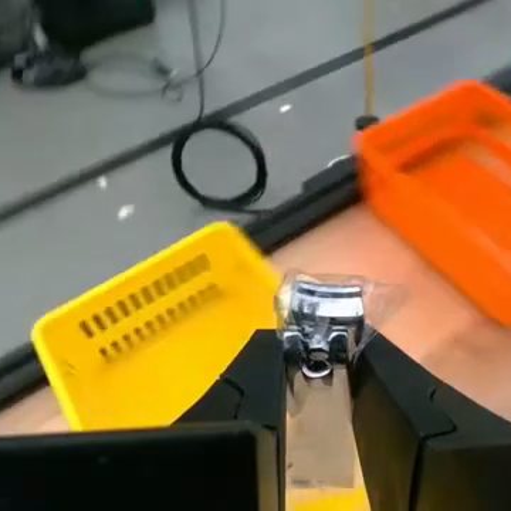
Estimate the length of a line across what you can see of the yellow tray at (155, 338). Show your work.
Physical size ≈ 11.2 cm
Edge pixels: (57, 396), (277, 275)
Apparent size = √((277 - 57)² + (396 - 275)²) = 251 px
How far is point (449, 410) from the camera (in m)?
0.066
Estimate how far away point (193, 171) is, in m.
1.506
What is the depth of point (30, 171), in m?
1.617
